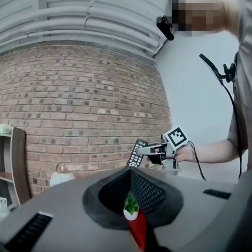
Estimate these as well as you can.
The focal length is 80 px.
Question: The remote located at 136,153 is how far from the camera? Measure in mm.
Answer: 319

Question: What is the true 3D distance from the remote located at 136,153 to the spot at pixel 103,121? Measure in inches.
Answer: 16.4

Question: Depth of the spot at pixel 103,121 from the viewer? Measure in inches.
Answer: 25.3

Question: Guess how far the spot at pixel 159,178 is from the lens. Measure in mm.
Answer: 73

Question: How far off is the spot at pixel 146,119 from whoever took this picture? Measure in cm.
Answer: 80.6

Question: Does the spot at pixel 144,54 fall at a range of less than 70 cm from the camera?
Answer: No.

